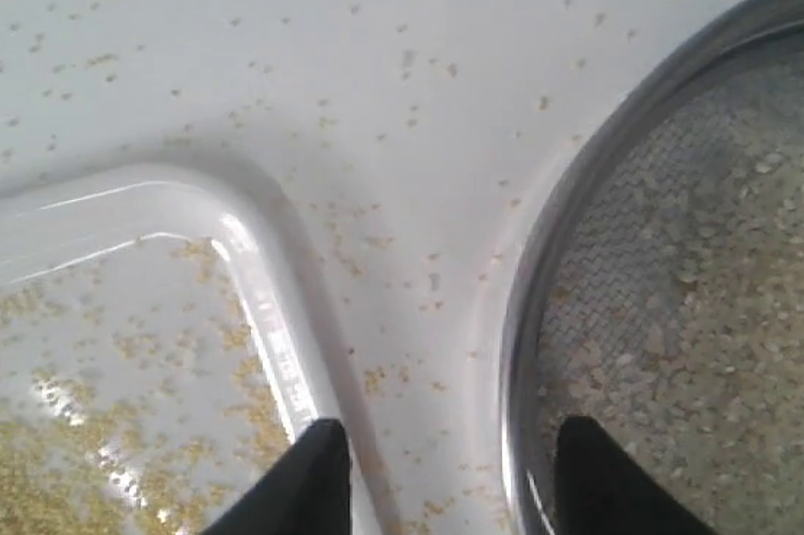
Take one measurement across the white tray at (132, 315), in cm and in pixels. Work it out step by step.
Actual size: about 9.9 cm
Edge pixels: (87, 178), (195, 528)
Size in pixels = sqrt((195 - 87)^2 + (528 - 178)^2) = 366 px
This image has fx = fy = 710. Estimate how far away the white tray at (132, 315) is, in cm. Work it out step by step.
Distance = focal length * actual size / size in pixels = 710 * 9.9 / 366 = 19.2 cm
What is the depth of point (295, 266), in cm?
19.5
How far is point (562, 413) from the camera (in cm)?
19.6
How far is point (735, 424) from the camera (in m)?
0.198
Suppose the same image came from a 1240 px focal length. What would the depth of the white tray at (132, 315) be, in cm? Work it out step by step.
Distance = focal length * actual size / size in pixels = 1240 * 9.9 / 366 = 33.5 cm
